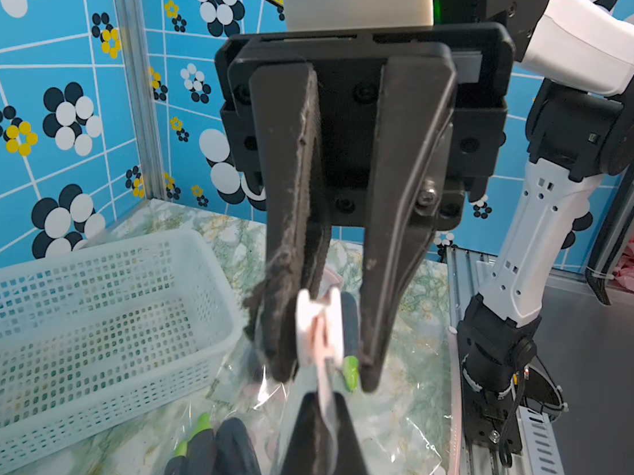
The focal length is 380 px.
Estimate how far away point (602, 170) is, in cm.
37.4
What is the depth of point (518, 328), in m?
0.474
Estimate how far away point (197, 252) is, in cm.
63.7
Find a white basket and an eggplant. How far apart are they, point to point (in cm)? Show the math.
White basket: at (56, 346), depth ≈ 57.4 cm
Eggplant: at (238, 467), depth ≈ 43.0 cm
Gap in the image plane ≈ 31.2 cm
Depth gap = 57.4 − 43.0 = 14.4 cm
Total distance = √(gap in the image plane² + depth gap²) = √(31.2² + 14.4²) = 34.4 cm
